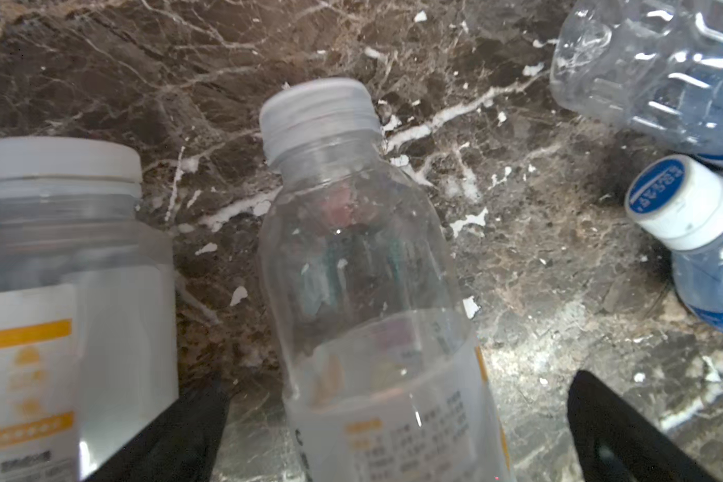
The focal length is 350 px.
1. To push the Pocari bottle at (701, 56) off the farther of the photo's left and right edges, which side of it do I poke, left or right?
right
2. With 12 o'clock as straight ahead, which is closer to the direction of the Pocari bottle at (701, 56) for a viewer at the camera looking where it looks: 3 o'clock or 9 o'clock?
3 o'clock
